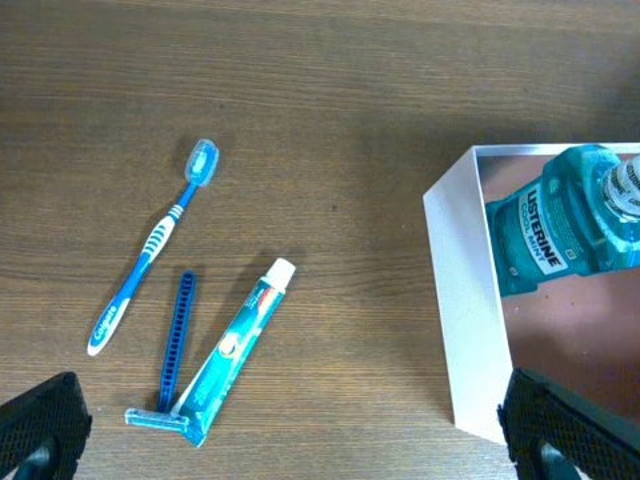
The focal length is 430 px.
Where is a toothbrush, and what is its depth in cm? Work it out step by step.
Pixel: (200, 167)
Edges: (96, 353), (213, 144)
Size in the image = sqrt((213 - 96)**2 + (353 - 144)**2) = 240 px
Real size ~ 18.3 cm
Distance = focal length * real size / size in the image = 430 * 18.3 / 240 = 32.8 cm
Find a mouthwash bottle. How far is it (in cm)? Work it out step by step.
Pixel: (568, 226)
Edges: (587, 145), (616, 270)
Size in the image = sqrt((616 - 587)**2 + (270 - 145)**2) = 128 px
Real size ~ 7.2 cm
Distance = focal length * real size / size in the image = 430 * 7.2 / 128 = 24.2 cm
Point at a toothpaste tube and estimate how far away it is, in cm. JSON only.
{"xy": [198, 406], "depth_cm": 30.5}
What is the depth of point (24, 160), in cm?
36.0
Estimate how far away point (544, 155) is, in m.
0.302
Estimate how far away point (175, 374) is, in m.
0.315
